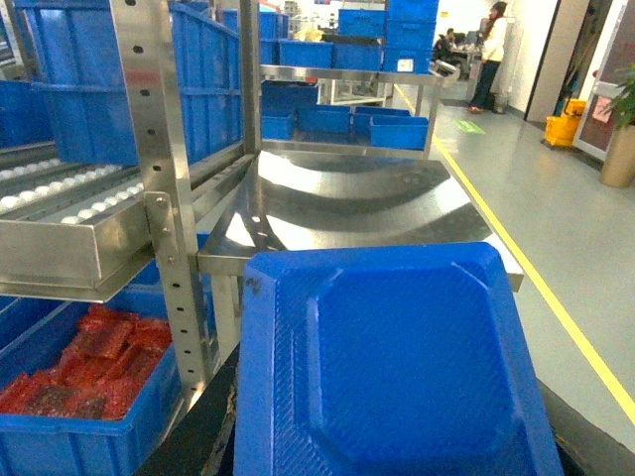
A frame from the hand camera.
At what distance from the camera does the spot at <147, 84> appear? Use a full sentence.
The range from the camera to the spot at <147, 84> is 49.7cm.
Of the spot at <139, 200> and the spot at <364, 399>, which one is farther from the camera? Use a full sentence.
Of the spot at <364, 399> and the spot at <139, 200>, the camera is farther from the spot at <139, 200>.
What distance is the spot at <444, 205> from the camera at? Use a full sentence.
The range from the camera to the spot at <444, 205> is 90.0cm.
How far are the spot at <63, 414> and the spot at <216, 91> from each other? Use a full sentence.
The real-world distance between the spot at <63, 414> and the spot at <216, 91> is approximately 79.7cm.
I'd like the distance from the camera to the spot at <216, 91>. Use a full sentence.
The range from the camera to the spot at <216, 91> is 101.2cm.
Is the distance from the camera to the spot at <267, 157> smaller than the distance from the camera to the spot at <63, 414>? Write 1 for yes and 0 for no.
0
Find the real distance, not the image one, between the spot at <267, 157> and the spot at <364, 399>. Use a full sentence.
In the real scene, the spot at <267, 157> and the spot at <364, 399> are separated by 114.6cm, point to point.
